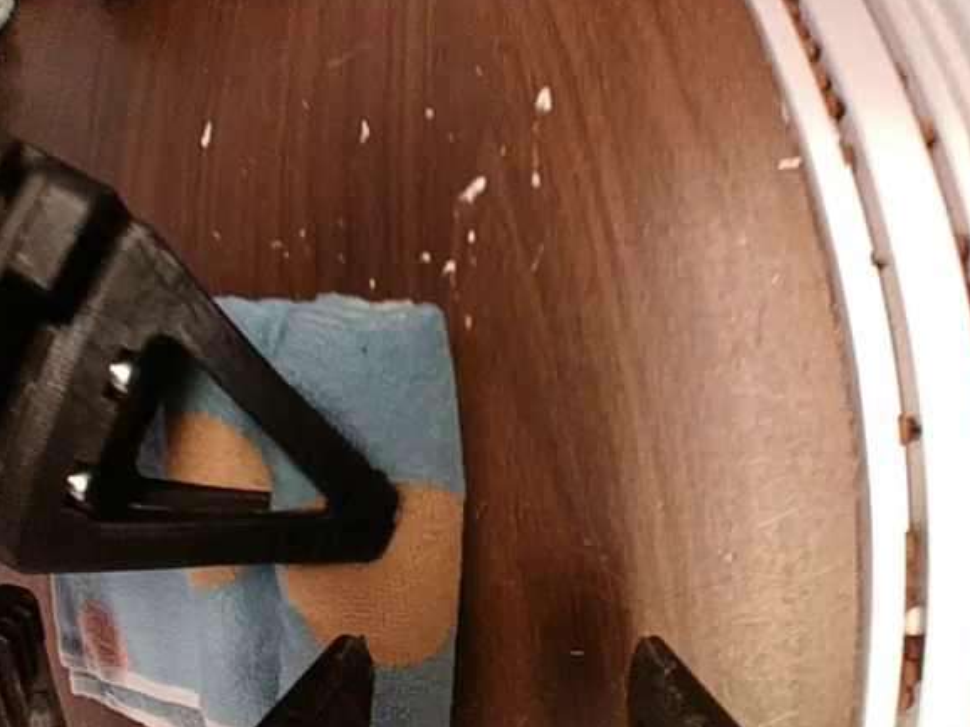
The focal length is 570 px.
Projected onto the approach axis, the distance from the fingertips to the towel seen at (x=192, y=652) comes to 1.0 inches.
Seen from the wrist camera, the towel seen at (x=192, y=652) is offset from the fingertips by 3.4 inches to the left.
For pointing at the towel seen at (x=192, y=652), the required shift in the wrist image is down.
